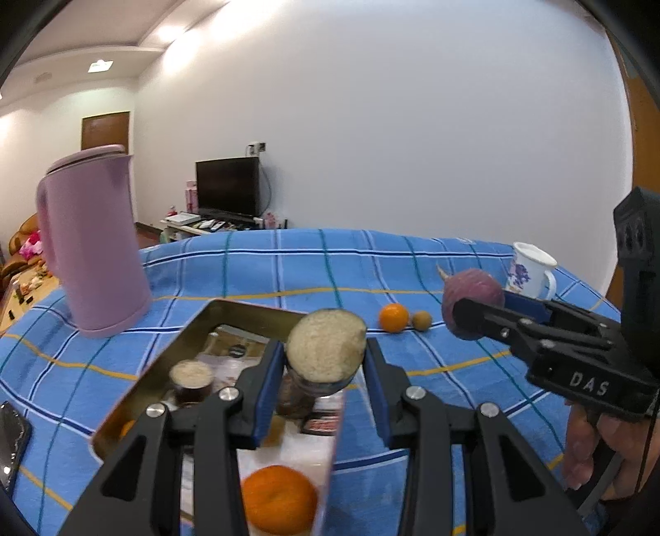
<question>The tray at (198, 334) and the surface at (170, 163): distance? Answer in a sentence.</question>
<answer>The vector from the tray at (198, 334) to the surface at (170, 163) has a length of 3.012m.</answer>
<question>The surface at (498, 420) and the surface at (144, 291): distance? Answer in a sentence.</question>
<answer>The vector from the surface at (498, 420) to the surface at (144, 291) has a length of 0.386m.</answer>
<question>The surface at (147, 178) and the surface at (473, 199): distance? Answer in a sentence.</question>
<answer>The vector from the surface at (147, 178) to the surface at (473, 199) has a length of 3.792m.</answer>
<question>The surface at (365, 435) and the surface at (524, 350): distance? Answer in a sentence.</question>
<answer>The vector from the surface at (365, 435) to the surface at (524, 350) has a length of 0.136m.</answer>
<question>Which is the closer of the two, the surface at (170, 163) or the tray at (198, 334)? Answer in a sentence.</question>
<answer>Depth-wise, of the surface at (170, 163) and the tray at (198, 334), the nearer is the tray at (198, 334).</answer>
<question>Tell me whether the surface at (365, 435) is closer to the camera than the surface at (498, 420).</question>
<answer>No.</answer>
